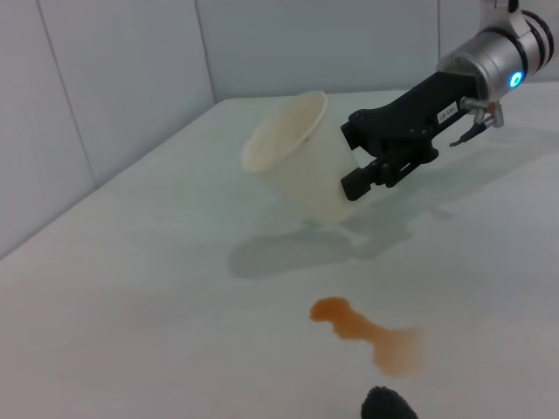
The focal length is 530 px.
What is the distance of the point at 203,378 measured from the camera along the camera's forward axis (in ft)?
1.079

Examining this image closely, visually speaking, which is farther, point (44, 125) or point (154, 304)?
point (44, 125)

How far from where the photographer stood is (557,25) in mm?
429

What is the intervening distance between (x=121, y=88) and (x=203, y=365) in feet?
1.475

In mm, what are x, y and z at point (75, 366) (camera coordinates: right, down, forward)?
(-130, 101, 352)

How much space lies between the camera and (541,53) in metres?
0.427

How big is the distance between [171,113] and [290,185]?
453 mm

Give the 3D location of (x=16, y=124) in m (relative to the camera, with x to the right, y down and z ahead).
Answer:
(-0.249, -0.085, 0.519)

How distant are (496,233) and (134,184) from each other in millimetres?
396

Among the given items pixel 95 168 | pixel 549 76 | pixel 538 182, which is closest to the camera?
pixel 538 182

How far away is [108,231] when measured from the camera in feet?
1.717

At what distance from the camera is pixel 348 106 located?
0.811 meters

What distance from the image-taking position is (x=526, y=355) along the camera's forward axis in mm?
317

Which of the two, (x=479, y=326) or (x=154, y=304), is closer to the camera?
(x=479, y=326)

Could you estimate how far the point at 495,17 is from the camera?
429mm

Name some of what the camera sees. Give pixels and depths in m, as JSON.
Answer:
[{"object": "paper cup", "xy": [301, 161], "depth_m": 0.380}]

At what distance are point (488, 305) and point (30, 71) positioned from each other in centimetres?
47.0

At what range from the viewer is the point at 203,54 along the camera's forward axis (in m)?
0.890
